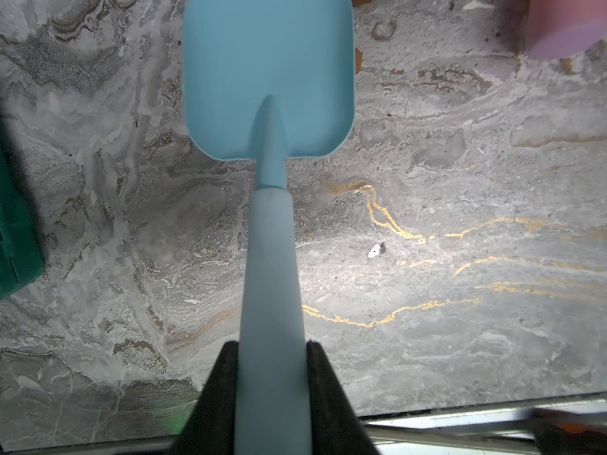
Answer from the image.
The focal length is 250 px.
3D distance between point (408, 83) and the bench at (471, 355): 17.9 cm
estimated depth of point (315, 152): 11.3 cm
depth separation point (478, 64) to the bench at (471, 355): 3.8 cm
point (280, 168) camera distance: 10.2 cm
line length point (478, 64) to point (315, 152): 12.3 cm
